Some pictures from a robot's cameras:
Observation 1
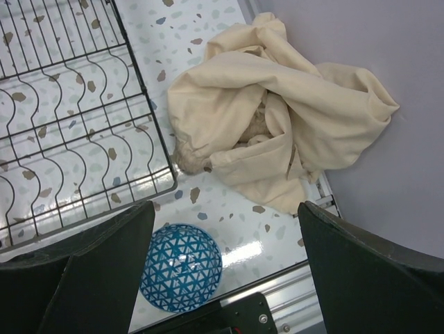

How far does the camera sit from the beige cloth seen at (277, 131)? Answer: 36.3 cm
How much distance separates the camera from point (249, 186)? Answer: 42.6 cm
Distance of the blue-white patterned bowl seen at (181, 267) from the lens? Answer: 34.8 cm
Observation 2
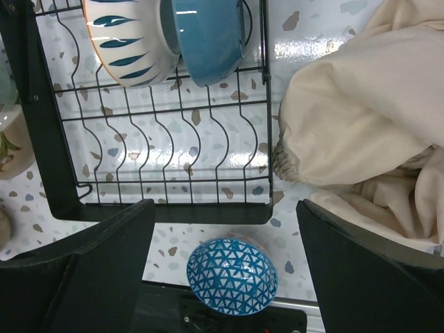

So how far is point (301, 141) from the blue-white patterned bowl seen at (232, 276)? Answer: 23.2 cm
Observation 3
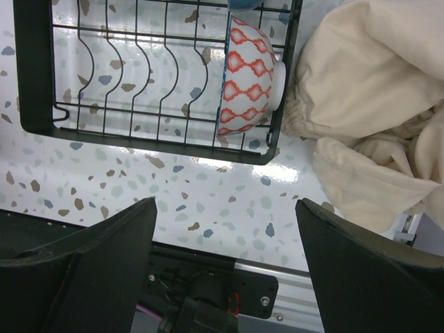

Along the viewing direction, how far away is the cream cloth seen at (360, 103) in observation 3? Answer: 26.9 cm
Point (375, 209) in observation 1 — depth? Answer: 41.7 cm
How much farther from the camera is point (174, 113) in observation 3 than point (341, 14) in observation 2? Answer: 7.3 cm
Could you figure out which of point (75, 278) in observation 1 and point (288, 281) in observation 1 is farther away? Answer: Point (288, 281) in observation 1
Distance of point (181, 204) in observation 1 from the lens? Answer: 43.9 cm
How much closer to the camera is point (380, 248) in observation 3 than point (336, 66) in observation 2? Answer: 14.1 cm
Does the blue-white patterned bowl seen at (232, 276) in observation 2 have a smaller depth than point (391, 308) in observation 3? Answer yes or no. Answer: No
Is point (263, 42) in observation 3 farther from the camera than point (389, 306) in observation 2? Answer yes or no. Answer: Yes
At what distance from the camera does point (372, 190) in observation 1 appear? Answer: 40.7 cm
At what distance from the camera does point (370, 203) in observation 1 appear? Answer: 42.3 cm
